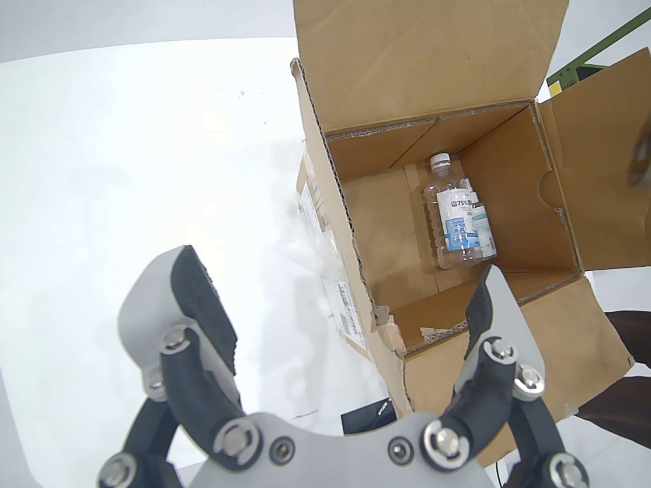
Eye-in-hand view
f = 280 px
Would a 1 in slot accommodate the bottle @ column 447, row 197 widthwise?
Nope
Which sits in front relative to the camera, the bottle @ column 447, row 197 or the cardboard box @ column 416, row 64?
The cardboard box
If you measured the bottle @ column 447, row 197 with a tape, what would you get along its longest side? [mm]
180 mm
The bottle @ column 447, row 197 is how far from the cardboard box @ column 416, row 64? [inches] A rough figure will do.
8 in
